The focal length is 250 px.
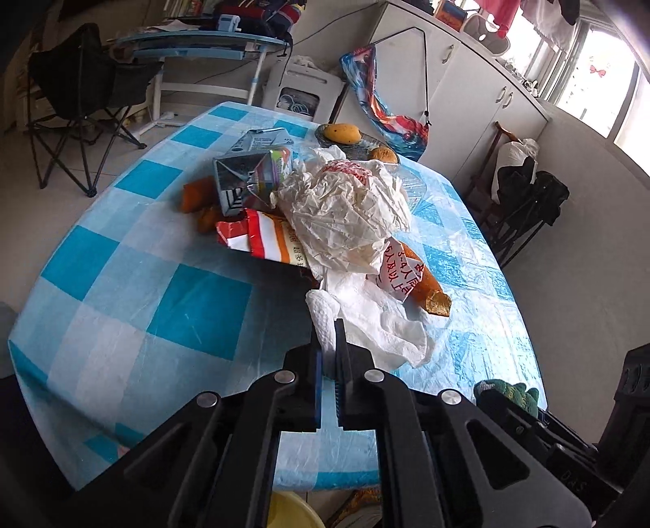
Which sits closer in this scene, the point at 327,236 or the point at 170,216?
the point at 327,236

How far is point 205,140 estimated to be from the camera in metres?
0.266

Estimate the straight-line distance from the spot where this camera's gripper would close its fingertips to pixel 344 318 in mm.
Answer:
13

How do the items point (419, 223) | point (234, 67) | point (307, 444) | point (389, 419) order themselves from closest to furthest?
1. point (389, 419)
2. point (307, 444)
3. point (419, 223)
4. point (234, 67)

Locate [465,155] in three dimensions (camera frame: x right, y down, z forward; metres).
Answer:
(0.827, -0.631, 1.186)

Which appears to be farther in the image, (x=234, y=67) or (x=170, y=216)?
(x=234, y=67)

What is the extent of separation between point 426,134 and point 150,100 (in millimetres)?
1542

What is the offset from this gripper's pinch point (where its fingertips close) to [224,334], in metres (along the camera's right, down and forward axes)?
(-0.058, 0.006, 0.003)

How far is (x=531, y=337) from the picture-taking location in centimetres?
98.5

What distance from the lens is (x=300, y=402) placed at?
70 millimetres

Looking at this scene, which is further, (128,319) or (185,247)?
(185,247)

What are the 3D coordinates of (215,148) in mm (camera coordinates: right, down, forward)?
(-131, -141, 262)

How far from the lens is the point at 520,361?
19.4 centimetres

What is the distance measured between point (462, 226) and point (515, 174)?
0.936 metres

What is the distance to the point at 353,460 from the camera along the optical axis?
106mm

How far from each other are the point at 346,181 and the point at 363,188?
0.011 meters

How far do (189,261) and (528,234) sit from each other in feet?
4.604

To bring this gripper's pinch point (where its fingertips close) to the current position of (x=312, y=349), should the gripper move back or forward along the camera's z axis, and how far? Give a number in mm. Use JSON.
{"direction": "back", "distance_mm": 38}

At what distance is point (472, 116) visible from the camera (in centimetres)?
100.7

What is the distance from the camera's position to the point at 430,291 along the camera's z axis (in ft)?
0.624

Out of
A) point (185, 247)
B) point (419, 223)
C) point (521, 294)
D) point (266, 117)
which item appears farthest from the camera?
point (521, 294)

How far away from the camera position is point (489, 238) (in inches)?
45.33

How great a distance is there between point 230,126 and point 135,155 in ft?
3.135

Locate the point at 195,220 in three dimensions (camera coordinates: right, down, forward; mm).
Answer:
(-103, -35, 181)

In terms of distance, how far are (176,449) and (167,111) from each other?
5.682 feet

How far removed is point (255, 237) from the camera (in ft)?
0.441

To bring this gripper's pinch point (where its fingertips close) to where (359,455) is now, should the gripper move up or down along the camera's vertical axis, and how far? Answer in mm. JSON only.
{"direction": "down", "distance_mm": 72}
